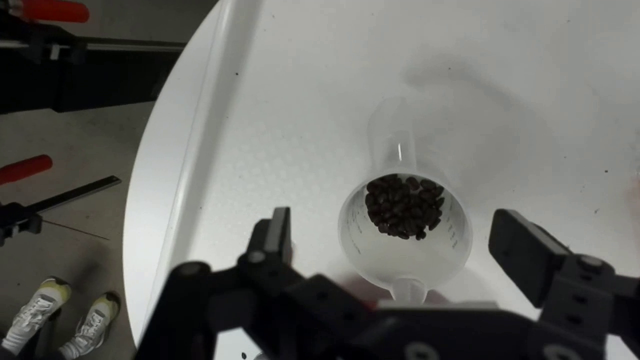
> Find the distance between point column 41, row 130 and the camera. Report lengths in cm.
~132cm
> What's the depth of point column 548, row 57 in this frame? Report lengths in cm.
~27cm
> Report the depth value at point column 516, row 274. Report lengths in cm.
~14cm
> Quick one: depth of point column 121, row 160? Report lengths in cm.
~130cm
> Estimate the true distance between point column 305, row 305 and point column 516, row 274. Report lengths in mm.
~96mm
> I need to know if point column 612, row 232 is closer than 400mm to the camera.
yep
